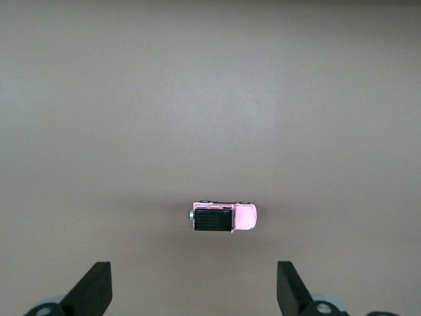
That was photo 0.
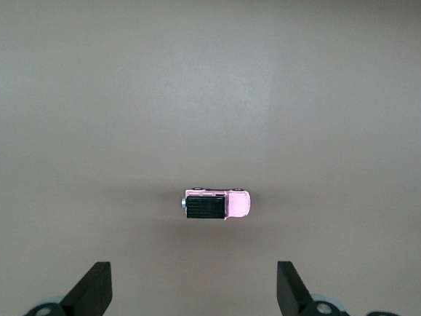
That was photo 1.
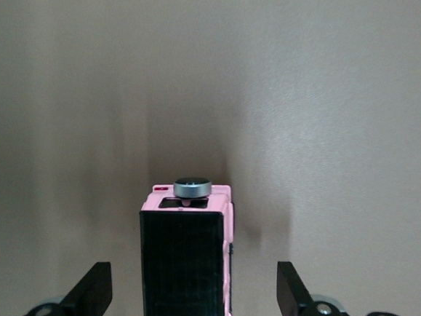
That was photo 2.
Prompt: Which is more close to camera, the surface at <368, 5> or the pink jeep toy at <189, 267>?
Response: the pink jeep toy at <189, 267>

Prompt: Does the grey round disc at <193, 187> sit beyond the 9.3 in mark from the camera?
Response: No.

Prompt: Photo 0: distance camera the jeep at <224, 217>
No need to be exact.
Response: Estimated at 21 in.

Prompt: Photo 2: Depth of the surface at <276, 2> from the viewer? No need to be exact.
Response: Its depth is about 7 in.

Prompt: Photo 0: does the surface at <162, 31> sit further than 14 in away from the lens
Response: Yes.

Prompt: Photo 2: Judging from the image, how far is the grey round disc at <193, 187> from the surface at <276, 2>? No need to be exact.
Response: Looks like 5 in.

